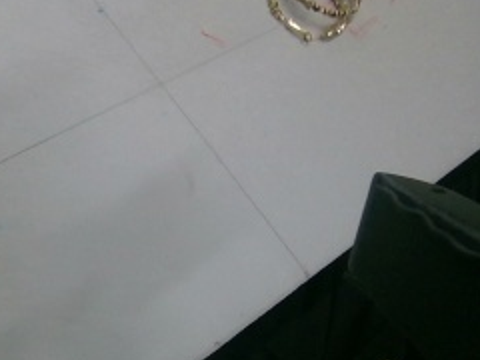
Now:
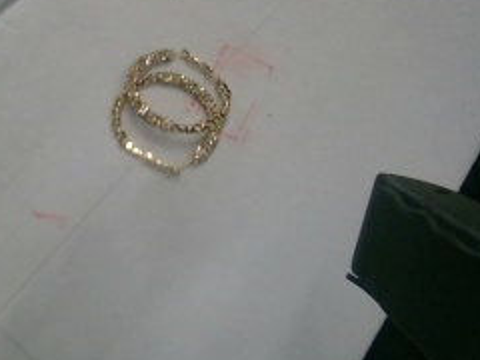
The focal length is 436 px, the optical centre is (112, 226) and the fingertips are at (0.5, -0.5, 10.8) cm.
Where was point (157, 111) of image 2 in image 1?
out of view
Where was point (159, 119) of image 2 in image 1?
out of view
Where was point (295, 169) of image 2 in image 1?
[396, 66]
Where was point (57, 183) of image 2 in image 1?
[222, 19]
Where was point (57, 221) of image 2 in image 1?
[217, 42]
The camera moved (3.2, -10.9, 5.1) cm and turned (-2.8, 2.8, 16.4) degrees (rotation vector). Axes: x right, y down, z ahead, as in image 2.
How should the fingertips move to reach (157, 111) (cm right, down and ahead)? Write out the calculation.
Same point in image 1: out of view, so can't triangulate
Depth ~ 17.8 cm
Right of the camera = (x - centre x) * depth / focal length = (157 - 112) * 17.8 / 436 = 1.8 cm
Down from the camera = (y - centre y) * depth / focal length = (111 - 226) * 17.8 / 436 = -4.7 cm
From the fingertips = (right, down, depth) - fingertips = (1.8, -4.7, 17.8) - (0.5, -0.5, 10.8) = (1.3, -4.2, 7.0) cm
Would closing now pinch that exact spot? no
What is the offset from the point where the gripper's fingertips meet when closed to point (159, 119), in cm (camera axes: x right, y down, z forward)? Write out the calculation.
Same point in image 1: out of view, so can't triangulate
Depth ~ 16.9 cm
Right of the camera = (x - centre x) * depth / focal length = (159 - 112) * 16.9 / 436 = 1.8 cm
Down from the camera = (y - centre y) * depth / focal length = (119 - 226) * 16.9 / 436 = -4.1 cm
From the fingertips = (right, down, depth) - fingertips = (1.8, -4.1, 16.9) - (0.5, -0.5, 10.8) = (1.3, -3.6, 6.1) cm
Would closing now pinch that exact spot? no
